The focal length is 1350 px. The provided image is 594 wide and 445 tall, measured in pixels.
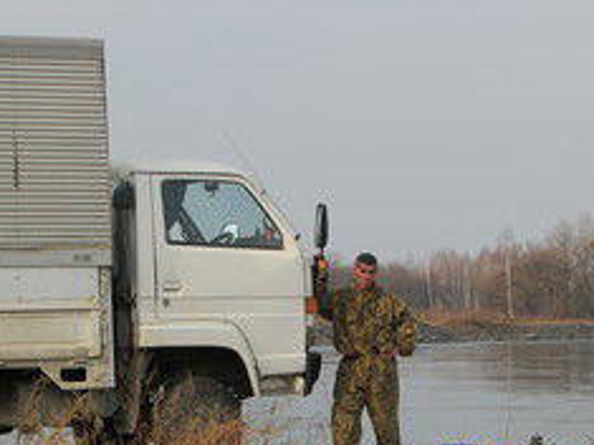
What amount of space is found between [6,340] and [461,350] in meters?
50.2

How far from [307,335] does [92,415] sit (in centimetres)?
193

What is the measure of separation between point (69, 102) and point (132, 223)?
113 centimetres

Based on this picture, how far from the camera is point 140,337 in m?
11.1

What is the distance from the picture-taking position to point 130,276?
1134 centimetres

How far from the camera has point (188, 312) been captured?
11.2 meters

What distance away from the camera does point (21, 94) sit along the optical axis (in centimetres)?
1100

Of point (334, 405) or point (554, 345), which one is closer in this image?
point (334, 405)

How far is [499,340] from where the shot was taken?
7278cm

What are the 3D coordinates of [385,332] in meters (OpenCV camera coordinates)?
(0.75, 0.94, 11.44)

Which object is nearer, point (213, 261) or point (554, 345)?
point (213, 261)

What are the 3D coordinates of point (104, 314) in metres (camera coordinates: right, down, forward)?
(-1.55, 0.75, 10.94)

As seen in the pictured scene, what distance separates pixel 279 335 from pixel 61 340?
1823 millimetres

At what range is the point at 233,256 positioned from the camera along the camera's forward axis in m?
11.4

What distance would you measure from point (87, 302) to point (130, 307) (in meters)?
0.54

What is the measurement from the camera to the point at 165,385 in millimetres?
11471

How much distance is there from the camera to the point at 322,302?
38.4 ft

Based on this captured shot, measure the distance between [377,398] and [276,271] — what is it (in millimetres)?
1376

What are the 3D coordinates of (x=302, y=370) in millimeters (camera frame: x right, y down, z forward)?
(43, 1262, 11471)

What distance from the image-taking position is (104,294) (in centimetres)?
1095

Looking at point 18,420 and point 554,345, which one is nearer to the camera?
point 18,420
